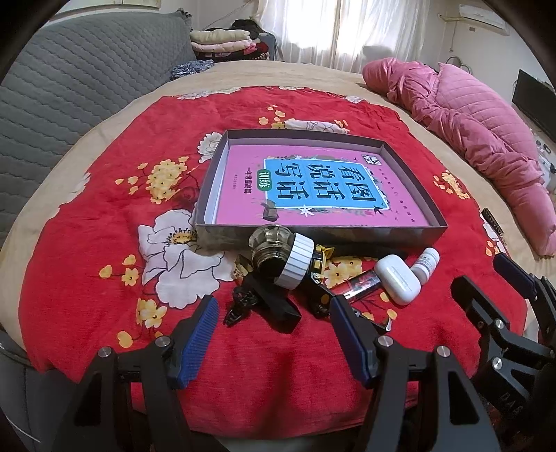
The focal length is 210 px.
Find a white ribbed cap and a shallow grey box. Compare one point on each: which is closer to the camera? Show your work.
White ribbed cap: pixel (300, 258), depth ≈ 17.0 cm
Shallow grey box: pixel (213, 236), depth ≈ 20.2 cm
Depths: 17.0 < 20.2
Answer: white ribbed cap
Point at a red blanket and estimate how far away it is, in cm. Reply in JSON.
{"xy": [116, 269], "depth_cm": 18.8}
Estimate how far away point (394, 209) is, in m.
0.262
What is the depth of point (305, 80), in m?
0.784
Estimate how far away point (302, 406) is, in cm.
13.1
